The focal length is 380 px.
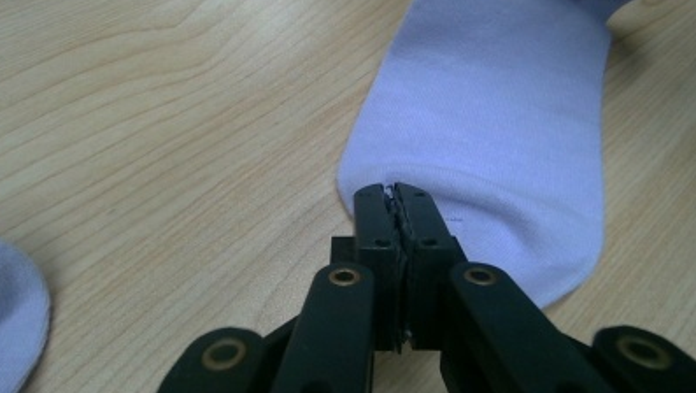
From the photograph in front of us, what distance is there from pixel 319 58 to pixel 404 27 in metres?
0.04

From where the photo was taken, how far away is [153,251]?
110 millimetres

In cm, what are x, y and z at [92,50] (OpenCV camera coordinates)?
(-9.7, -5.6, 14.4)

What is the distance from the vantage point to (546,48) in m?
0.14

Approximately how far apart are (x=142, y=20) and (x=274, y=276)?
0.12m

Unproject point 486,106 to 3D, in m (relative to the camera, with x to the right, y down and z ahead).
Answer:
(0.045, -0.030, 0.124)

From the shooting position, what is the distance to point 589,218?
0.12 m

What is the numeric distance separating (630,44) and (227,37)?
0.544 ft

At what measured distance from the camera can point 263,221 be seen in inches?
4.53

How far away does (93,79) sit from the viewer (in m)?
0.14

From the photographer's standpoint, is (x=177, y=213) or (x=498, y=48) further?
(x=498, y=48)

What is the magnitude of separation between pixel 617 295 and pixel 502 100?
68 millimetres

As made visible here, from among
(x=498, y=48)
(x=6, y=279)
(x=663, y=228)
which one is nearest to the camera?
(x=6, y=279)

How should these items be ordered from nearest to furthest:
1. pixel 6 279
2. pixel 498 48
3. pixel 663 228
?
pixel 6 279
pixel 663 228
pixel 498 48

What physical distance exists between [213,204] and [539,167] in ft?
0.35

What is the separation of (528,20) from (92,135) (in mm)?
165

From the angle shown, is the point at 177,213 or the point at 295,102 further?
the point at 295,102

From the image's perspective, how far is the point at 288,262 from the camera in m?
0.11

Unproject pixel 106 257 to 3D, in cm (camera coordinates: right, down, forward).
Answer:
(-6.9, 1.7, 10.8)

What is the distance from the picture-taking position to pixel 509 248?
0.10 m

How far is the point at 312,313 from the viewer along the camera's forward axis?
0.06 metres

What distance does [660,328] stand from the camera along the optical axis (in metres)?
0.10

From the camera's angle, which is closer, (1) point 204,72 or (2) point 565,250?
(2) point 565,250
